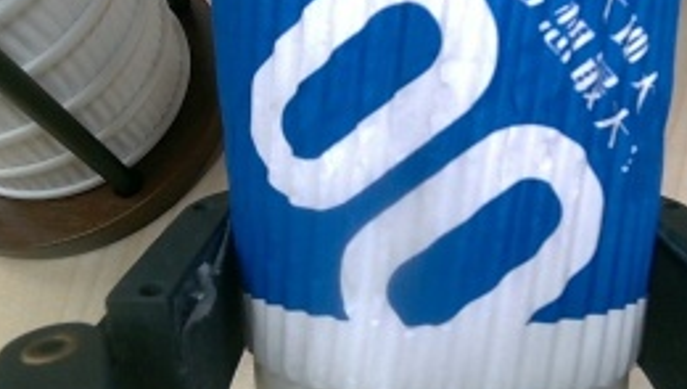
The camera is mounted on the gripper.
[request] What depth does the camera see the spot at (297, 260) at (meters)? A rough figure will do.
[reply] 0.07 meters
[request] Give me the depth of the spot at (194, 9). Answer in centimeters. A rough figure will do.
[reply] 19 centimeters
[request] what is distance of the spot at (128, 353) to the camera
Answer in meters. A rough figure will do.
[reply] 0.07 meters
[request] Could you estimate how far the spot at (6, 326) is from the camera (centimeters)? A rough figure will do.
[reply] 17 centimeters
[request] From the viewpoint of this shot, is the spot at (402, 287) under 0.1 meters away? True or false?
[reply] true
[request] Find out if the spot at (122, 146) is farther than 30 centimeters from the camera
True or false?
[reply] false
